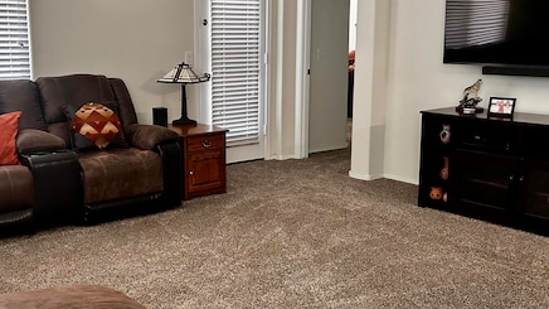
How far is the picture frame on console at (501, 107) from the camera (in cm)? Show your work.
Edge pixels: (487, 107), (515, 107)
Real size ≈ 19.1 cm
Apparent size = 515 - 487 = 28 px
Focal length ≈ 590 px
Distance = focal length * real size / apparent size = 590 * 19.1 / 28 = 402.5 cm
